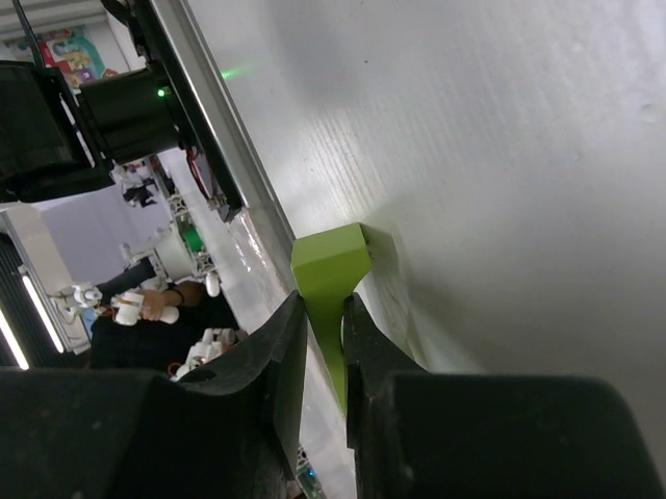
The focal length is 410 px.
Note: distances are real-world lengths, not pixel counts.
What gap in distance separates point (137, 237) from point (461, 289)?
11.139 feet

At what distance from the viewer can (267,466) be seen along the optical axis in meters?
0.094

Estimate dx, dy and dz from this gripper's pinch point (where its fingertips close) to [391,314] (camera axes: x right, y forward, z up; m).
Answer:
(0.024, 0.002, -0.006)

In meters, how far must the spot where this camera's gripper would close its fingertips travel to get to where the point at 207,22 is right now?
0.148

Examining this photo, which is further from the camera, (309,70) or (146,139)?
(146,139)

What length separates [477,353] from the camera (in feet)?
0.365

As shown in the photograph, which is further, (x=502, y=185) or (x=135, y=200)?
(x=135, y=200)

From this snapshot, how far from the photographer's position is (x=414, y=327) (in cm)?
13.9

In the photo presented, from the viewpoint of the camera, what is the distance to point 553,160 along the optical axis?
0.067 meters

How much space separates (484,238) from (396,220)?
0.034 meters

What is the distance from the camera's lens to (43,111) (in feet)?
0.848

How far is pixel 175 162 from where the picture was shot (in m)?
0.604

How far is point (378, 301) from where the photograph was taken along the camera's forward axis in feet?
0.513

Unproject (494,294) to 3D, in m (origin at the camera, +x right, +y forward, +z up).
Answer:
(0.035, 0.094, -0.011)

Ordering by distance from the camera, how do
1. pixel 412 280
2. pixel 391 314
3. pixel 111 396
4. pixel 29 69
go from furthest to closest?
pixel 29 69
pixel 391 314
pixel 412 280
pixel 111 396

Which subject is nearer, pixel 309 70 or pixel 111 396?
pixel 111 396

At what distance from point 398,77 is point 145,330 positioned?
3.324ft

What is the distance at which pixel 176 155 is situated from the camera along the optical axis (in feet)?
1.814

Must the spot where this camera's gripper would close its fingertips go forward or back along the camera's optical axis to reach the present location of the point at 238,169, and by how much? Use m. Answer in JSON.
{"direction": "forward", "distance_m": 0.137}

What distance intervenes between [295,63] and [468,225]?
82 mm

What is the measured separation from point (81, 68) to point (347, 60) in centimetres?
65.4

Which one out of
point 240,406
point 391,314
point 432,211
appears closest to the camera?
point 240,406

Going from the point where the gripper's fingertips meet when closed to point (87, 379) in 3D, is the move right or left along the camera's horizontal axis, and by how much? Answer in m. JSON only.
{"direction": "left", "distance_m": 0.016}

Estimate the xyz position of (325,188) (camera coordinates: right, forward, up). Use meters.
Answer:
(-0.006, 0.155, 0.022)

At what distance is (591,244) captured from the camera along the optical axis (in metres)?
0.067

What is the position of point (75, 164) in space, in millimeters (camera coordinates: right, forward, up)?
(-178, 270, 55)

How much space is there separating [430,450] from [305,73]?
0.120m
